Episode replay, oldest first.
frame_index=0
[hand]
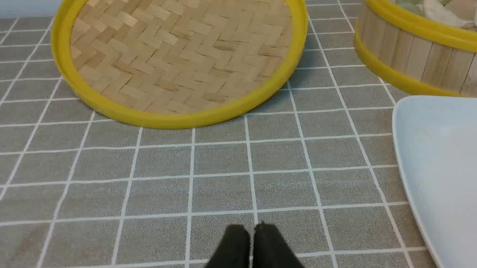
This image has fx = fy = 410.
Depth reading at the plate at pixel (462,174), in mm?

approximately 314 millimeters

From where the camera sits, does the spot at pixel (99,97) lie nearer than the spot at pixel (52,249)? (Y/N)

N

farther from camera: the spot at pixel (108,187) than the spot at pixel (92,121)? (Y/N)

N

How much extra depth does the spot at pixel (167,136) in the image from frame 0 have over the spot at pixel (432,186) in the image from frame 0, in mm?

approximately 55 millimeters

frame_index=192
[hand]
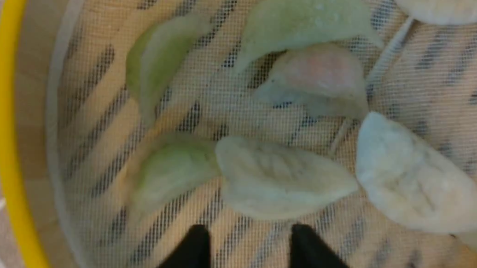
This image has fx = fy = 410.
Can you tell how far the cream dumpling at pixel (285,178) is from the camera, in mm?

approximately 155 millimeters

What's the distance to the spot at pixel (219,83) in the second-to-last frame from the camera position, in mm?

approximately 402 millimeters

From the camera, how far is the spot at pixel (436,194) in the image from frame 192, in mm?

approximately 158 millimeters

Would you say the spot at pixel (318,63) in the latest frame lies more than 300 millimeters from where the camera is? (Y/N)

N

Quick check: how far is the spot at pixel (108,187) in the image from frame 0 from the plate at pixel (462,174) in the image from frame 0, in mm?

approximately 267 millimeters

